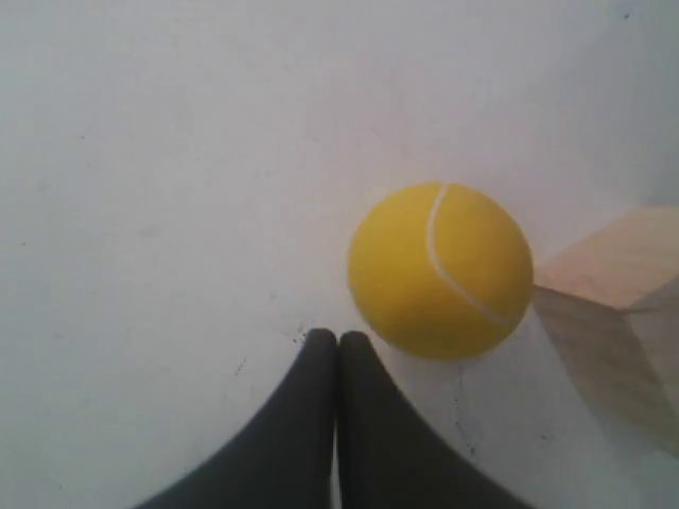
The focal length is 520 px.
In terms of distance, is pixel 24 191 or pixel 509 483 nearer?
pixel 24 191

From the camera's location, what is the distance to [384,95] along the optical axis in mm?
194

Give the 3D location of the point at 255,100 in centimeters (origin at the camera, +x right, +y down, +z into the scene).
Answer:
(-3.0, -4.7, 18.7)

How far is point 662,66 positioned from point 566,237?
0.08 metres

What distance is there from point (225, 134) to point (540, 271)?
0.13 m

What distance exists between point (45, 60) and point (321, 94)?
9.4cm

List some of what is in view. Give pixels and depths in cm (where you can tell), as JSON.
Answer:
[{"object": "wooden cube", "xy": [615, 318], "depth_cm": 15.0}, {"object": "yellow tennis ball", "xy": [440, 270]}]

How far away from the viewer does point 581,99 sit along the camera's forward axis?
20.5 cm

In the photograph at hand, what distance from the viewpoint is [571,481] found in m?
0.21

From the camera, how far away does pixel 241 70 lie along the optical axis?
0.19 metres

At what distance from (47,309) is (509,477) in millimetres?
181

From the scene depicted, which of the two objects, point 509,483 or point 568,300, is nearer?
point 568,300

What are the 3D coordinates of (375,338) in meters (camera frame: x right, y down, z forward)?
(0.014, 0.040, 0.195)

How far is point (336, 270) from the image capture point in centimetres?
19.2

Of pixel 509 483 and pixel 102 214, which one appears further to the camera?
pixel 509 483

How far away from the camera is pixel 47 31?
0.18 m

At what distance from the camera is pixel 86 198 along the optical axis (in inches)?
7.06

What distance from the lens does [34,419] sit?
17.9 centimetres
